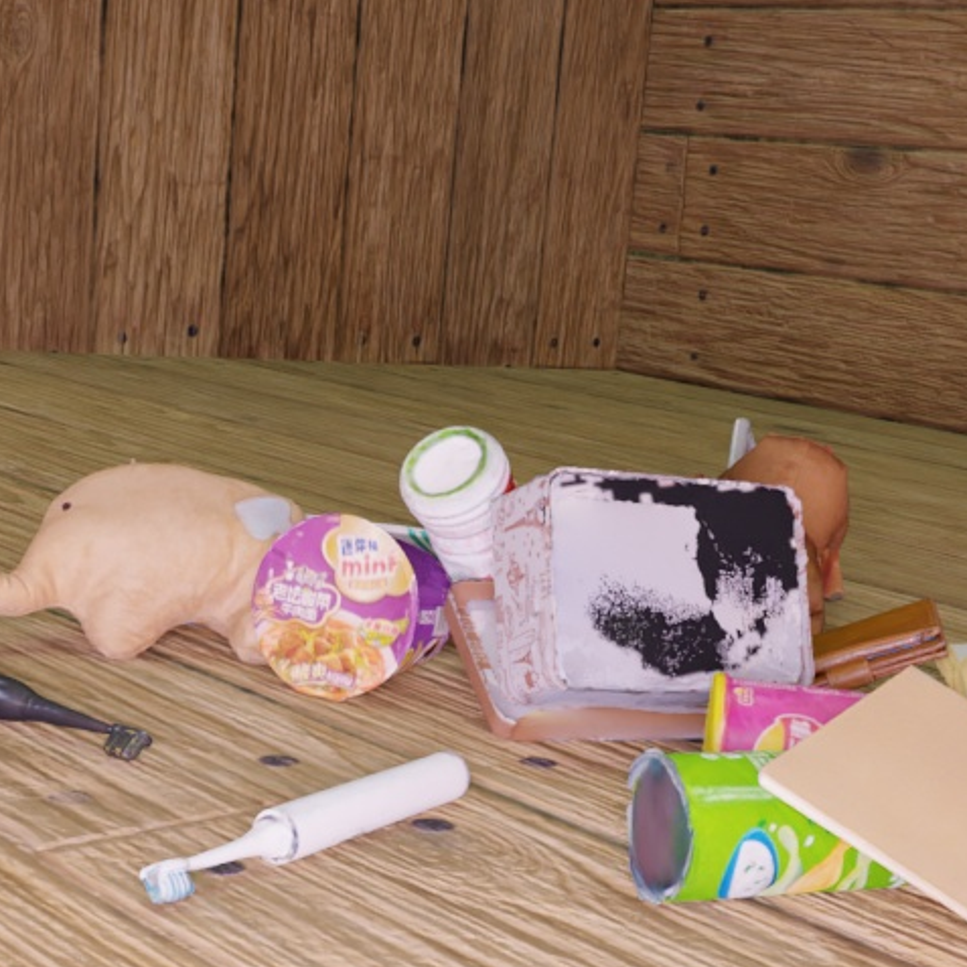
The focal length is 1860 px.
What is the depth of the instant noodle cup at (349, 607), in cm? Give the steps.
Opposite edges: (252, 602), (445, 602)
True size parallel to the image plane ≈ 12.1 cm
Size in pixels = 445 - 252 = 193 px
Distance from the camera = focal length * true size / size in pixels = 1860 * 12.1 / 193 = 116.6 cm
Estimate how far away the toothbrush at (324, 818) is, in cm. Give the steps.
Opposite edges: (141, 883), (467, 768)
True size parallel to the image plane ≈ 16.0 cm
Size in pixels = sqrt((467 - 141)^2 + (883 - 768)^2) = 346 px
Distance from the camera = focal length * true size / size in pixels = 1860 * 16.0 / 346 = 86.0 cm
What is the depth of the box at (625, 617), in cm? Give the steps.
Opposite edges: (453, 601), (824, 601)
True size parallel to the image plane ≈ 22.5 cm
Size in pixels = 824 - 453 = 371 px
Distance from the camera = focal length * true size / size in pixels = 1860 * 22.5 / 371 = 112.8 cm
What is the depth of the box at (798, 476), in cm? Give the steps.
Opposite edges: (736, 452), (841, 544)
True size parallel to the image plane ≈ 11.6 cm
Size in pixels = sqrt((841 - 736)^2 + (544 - 452)^2) = 140 px
Distance from the camera = focal length * true size / size in pixels = 1860 * 11.6 / 140 = 154.1 cm
